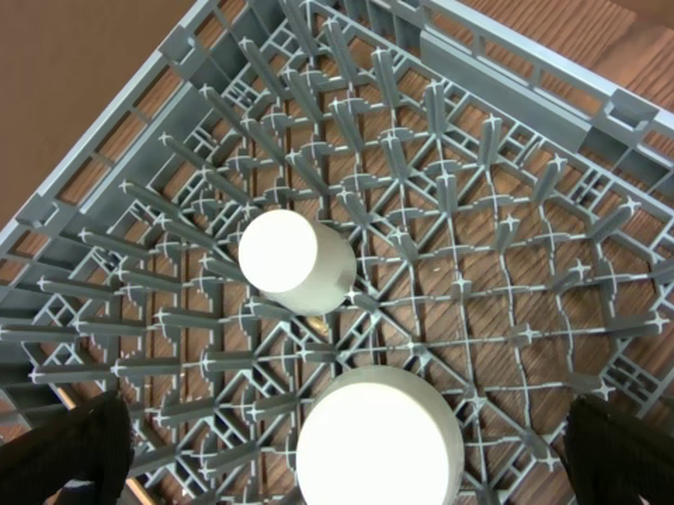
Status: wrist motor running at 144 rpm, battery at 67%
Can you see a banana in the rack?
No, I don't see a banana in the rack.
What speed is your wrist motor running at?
144 rpm
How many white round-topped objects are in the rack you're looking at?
Two
So how far is the spot at pixel <377, 442> from the white cup at pixel <284, 258>? Reply in plain English.
The real-world distance between the spot at pixel <377, 442> and the white cup at pixel <284, 258> is approximately 13 cm.
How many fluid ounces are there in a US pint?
There are 16 US fluid ounces in a US pint.
Find the depth of the spot at <266, 206>. Reply in plain English.
The depth of the spot at <266, 206> is 44 cm.
Estimate the camera's range to the grey rack at pixel <535, 281>. Reply in plain English.
From the lens, the grey rack at pixel <535, 281> is about 37 cm away.
Determine the distance from the spot at <21, 271> to the grey rack at pixel <535, 281>. Reply in plain English.
From the spot at <21, 271> to the grey rack at pixel <535, 281> it is 46 cm.
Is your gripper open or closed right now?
It's open.
